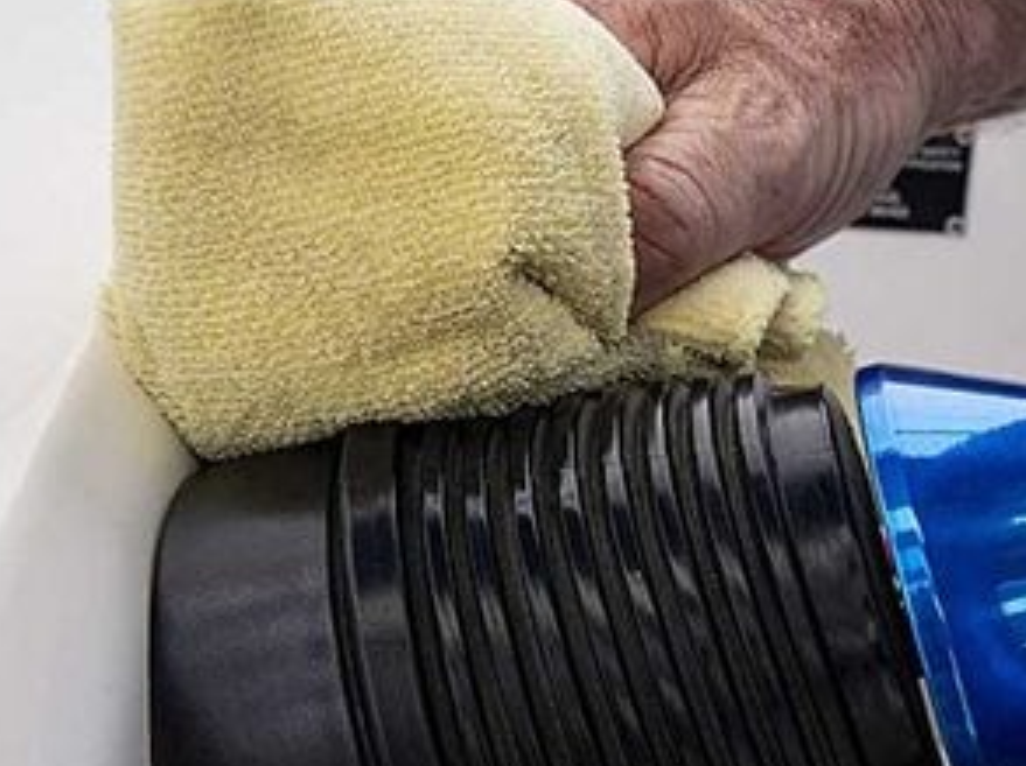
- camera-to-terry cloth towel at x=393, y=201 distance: 24.7 inches.
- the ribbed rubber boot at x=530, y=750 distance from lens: 24.1 inches.
